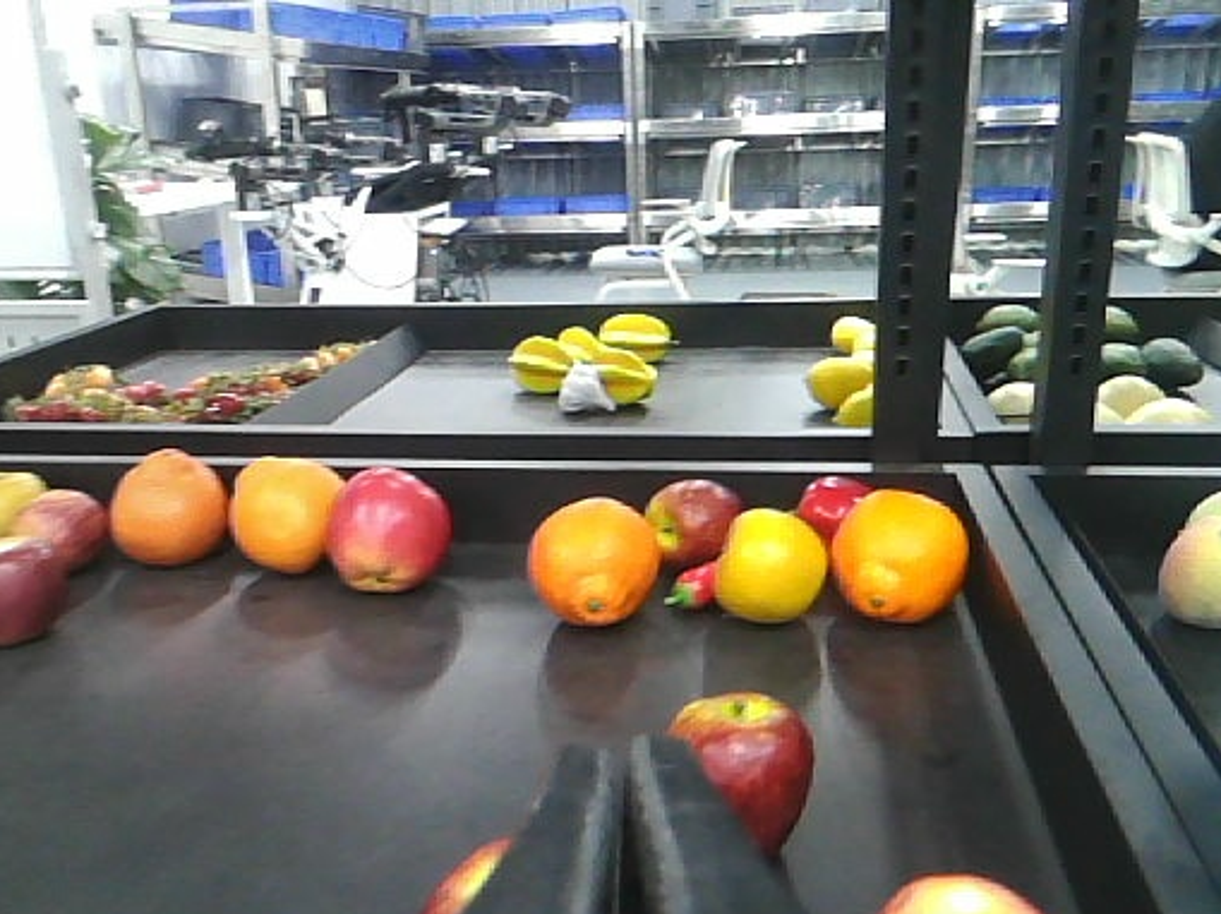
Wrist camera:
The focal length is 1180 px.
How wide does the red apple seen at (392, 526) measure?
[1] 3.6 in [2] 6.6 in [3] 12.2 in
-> [1]
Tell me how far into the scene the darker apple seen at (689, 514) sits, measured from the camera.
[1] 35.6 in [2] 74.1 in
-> [1]
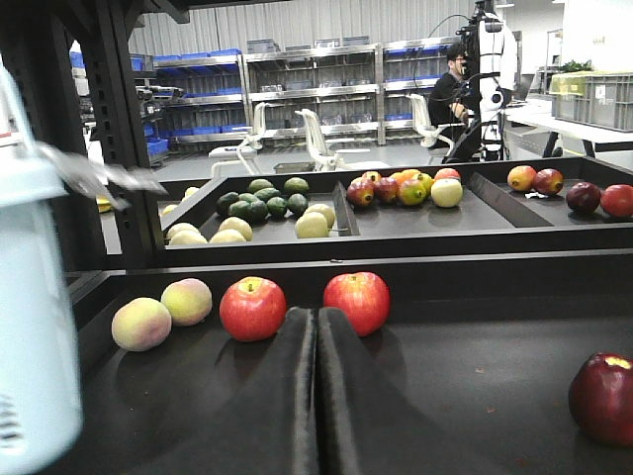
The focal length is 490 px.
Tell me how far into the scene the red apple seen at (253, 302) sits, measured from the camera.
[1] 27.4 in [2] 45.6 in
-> [1]
